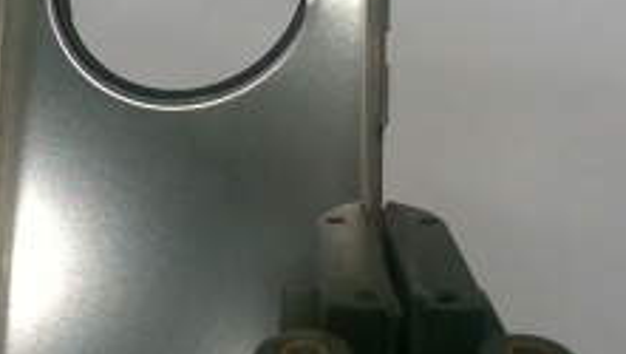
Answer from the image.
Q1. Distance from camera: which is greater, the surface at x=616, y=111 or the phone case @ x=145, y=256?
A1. the surface at x=616, y=111

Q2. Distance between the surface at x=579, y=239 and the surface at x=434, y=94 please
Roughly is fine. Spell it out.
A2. eighty-five millimetres

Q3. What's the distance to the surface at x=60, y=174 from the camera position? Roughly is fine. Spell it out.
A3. one hundred seven millimetres

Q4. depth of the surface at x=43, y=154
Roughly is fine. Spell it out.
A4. one hundred eight millimetres

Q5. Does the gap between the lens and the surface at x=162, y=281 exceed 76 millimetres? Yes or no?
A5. yes

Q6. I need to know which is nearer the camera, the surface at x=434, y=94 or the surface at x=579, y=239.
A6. the surface at x=579, y=239

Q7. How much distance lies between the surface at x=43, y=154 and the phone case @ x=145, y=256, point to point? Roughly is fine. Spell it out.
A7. twenty-six millimetres

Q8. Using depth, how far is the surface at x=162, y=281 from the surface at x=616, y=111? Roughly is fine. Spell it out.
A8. two hundred twelve millimetres

